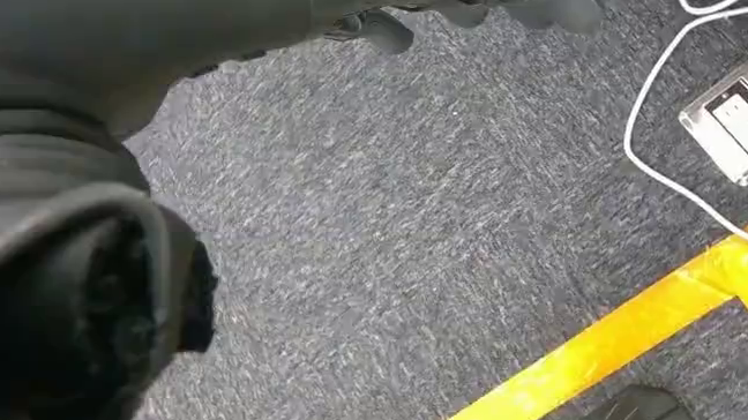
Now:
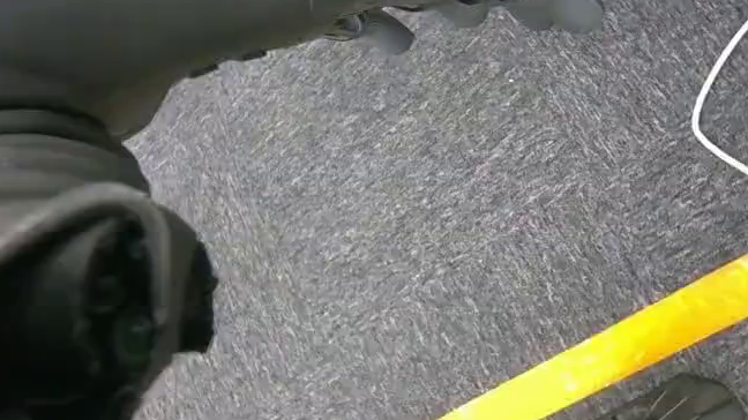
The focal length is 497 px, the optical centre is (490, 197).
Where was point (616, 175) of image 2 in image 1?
[559, 198]
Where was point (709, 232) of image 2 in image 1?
[647, 247]
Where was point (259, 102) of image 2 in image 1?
[208, 144]
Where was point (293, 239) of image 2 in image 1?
[247, 280]
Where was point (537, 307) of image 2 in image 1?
[491, 331]
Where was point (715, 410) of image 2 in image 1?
[663, 418]
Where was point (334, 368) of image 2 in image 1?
[293, 409]
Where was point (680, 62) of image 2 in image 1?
[610, 89]
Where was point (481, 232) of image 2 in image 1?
[434, 261]
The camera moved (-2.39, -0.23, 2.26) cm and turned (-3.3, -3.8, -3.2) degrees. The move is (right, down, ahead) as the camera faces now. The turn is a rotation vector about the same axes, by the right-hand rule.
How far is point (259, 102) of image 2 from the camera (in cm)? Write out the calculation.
Match in image 1: (208, 144)
Lens distortion: small
Without the rotation = (208, 144) rotated by (3.3, 3.8, 3.2) degrees = (252, 103)
Shift in x = 252 - 259 = -7 px, too small to triangulate
Depth by eye ≈ 87.7 cm
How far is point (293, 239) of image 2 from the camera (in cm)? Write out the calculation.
Match in image 1: (247, 280)
Lens distortion: small
Without the rotation = (247, 280) rotated by (3.3, 3.8, 3.2) degrees = (285, 237)
Shift in x = 285 - 293 = -8 px, too small to triangulate
Depth by eye ≈ 82.1 cm
